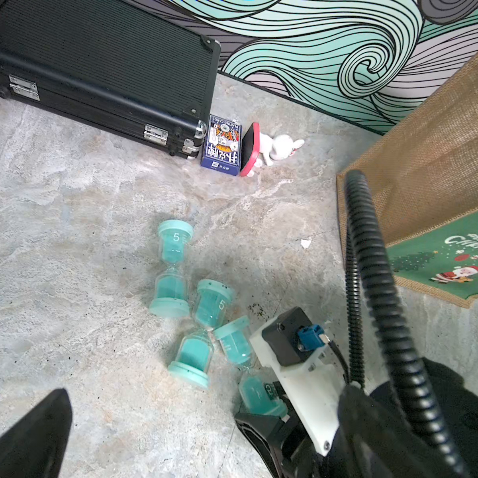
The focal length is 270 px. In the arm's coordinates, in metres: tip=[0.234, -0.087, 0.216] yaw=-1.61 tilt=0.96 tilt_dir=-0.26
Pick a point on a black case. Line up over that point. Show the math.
Black case: at (93, 60)
Spot straight below the gripper: (142, 388)
Offset right in the image ≈ -0.105 m
Offset up in the image ≈ 0.357 m
Image right, in the arm's axes = (cos(yaw), sin(yaw)) = (cos(-1.61), sin(-1.61)) = (-0.039, -0.999)
Image up, in the arm's axes = (-sin(yaw), cos(yaw)) = (0.999, -0.039)
Move = offset right * image right + offset up * image up = -0.105 * (-0.039, -0.999) + 0.357 * (0.999, -0.039) = (0.361, 0.091) m
Target = tip + move = (0.234, -0.087) + (0.361, 0.091) = (0.595, 0.004) m
Distance to move = sqrt(0.361^2 + 0.091^2) = 0.372 m
Lined up to begin with (within 0.02 m)? 0.372 >= 0.02, so no
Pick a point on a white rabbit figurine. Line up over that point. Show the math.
White rabbit figurine: at (277, 148)
Spot straight below the gripper: (142, 388)
Offset right in the image ≈ 0.177 m
Offset up in the image ≈ 0.323 m
Image right, in the arm's axes = (cos(yaw), sin(yaw)) = (cos(-1.61), sin(-1.61)) = (-0.039, -0.999)
Image up, in the arm's axes = (-sin(yaw), cos(yaw)) = (0.999, -0.039)
Move = offset right * image right + offset up * image up = 0.177 * (-0.039, -0.999) + 0.323 * (0.999, -0.039) = (0.316, -0.189) m
Target = tip + move = (0.234, -0.087) + (0.316, -0.189) = (0.550, -0.276) m
Distance to move = sqrt(0.316^2 + (-0.189)^2) = 0.368 m
Lined up to begin with (within 0.02 m)? 0.368 >= 0.02, so no
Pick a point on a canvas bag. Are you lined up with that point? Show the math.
Canvas bag: at (473, 173)
Spot straight below the gripper: (142, 388)
Offset right in the image ≈ 0.307 m
Offset up in the image ≈ 0.190 m
Image right, in the arm's axes = (cos(yaw), sin(yaw)) = (cos(-1.61), sin(-1.61)) = (-0.039, -0.999)
Image up, in the arm's axes = (-sin(yaw), cos(yaw)) = (0.999, -0.039)
Move = offset right * image right + offset up * image up = 0.307 * (-0.039, -0.999) + 0.190 * (0.999, -0.039) = (0.178, -0.314) m
Target = tip + move = (0.234, -0.087) + (0.178, -0.314) = (0.412, -0.401) m
Distance to move = sqrt(0.178^2 + (-0.314)^2) = 0.361 m
Lined up (within 0.02 m)? 0.361 >= 0.02, so no
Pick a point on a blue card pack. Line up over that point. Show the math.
Blue card pack: at (221, 158)
Spot straight below the gripper: (142, 388)
Offset right in the image ≈ 0.085 m
Offset up in the image ≈ 0.290 m
Image right, in the arm's axes = (cos(yaw), sin(yaw)) = (cos(-1.61), sin(-1.61)) = (-0.039, -0.999)
Image up, in the arm's axes = (-sin(yaw), cos(yaw)) = (0.999, -0.039)
Move = offset right * image right + offset up * image up = 0.085 * (-0.039, -0.999) + 0.290 * (0.999, -0.039) = (0.286, -0.096) m
Target = tip + move = (0.234, -0.087) + (0.286, -0.096) = (0.520, -0.183) m
Distance to move = sqrt(0.286^2 + (-0.096)^2) = 0.302 m
Lined up to begin with (within 0.02 m)? 0.302 >= 0.02, so no
